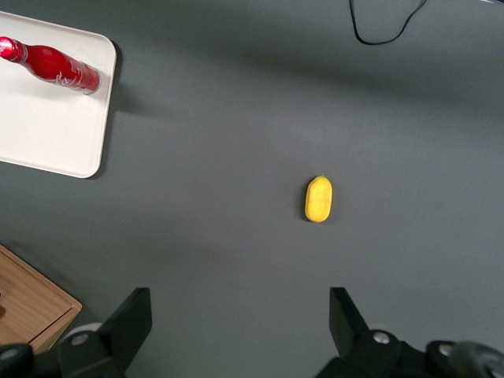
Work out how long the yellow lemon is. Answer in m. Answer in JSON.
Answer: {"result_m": 0.087}
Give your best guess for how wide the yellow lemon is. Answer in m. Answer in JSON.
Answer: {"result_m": 0.050}
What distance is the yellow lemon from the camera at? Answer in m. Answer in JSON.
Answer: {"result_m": 0.556}
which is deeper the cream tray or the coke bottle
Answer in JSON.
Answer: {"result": "cream tray"}
